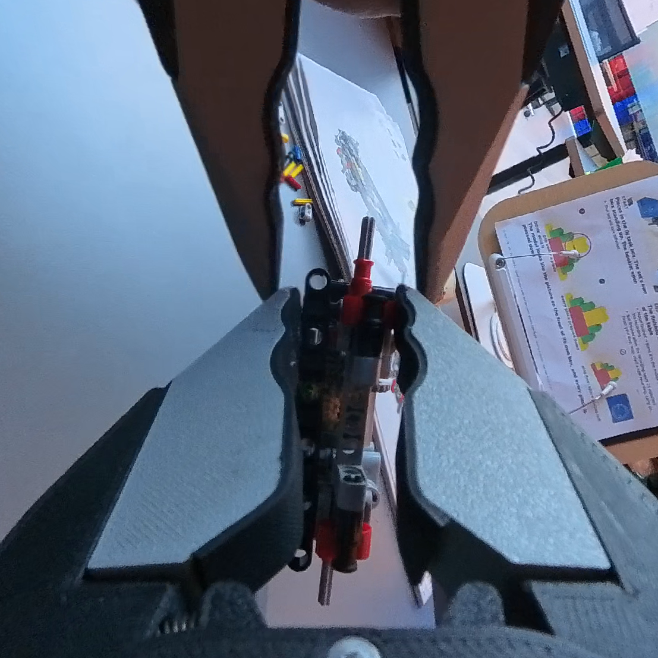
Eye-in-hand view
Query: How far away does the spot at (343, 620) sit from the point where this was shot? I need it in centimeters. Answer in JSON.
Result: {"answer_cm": 32.8}
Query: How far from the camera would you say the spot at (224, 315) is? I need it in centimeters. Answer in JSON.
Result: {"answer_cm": 32.5}
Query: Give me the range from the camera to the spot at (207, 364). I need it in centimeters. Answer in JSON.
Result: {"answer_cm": 10.2}
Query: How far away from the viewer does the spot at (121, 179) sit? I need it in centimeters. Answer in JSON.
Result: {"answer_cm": 29.4}
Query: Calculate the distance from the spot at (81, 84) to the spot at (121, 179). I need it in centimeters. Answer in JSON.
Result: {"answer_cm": 5.9}
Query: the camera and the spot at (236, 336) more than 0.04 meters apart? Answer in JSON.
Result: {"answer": true}
